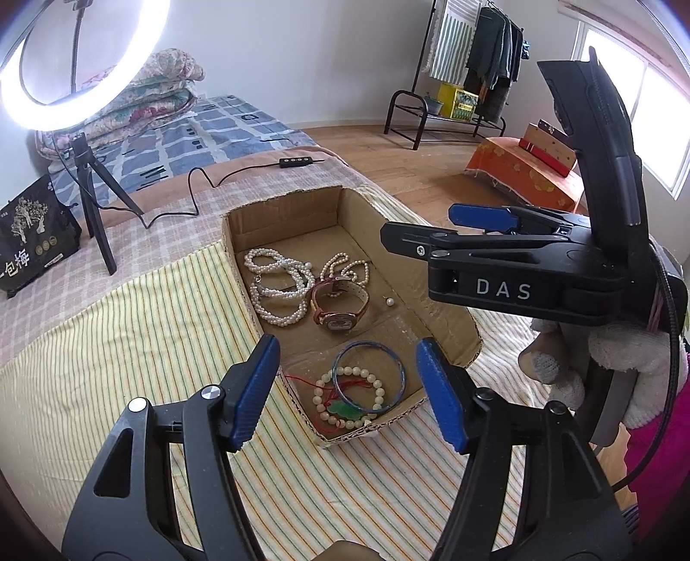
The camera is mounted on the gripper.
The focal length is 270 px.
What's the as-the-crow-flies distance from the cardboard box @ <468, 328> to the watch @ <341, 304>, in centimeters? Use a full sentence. The distance separating the cardboard box @ <468, 328> and the watch @ <341, 304> is roughly 13.3 centimetres.
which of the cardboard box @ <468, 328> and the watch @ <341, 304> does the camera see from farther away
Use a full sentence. Ranking the cardboard box @ <468, 328> and the watch @ <341, 304> by depth, the farther comes out as the watch.
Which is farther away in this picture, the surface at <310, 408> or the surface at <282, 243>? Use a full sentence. Between the surface at <310, 408> and the surface at <282, 243>, the greater distance from the camera belongs to the surface at <282, 243>.
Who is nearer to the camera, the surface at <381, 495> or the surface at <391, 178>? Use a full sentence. When the surface at <381, 495> and the surface at <391, 178> are compared by distance to the camera, the closer is the surface at <381, 495>.
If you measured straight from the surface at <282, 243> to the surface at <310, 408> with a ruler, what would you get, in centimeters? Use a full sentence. In the real scene, the surface at <282, 243> and the surface at <310, 408> are separated by 20.4 centimetres, point to point.
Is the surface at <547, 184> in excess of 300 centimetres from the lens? no
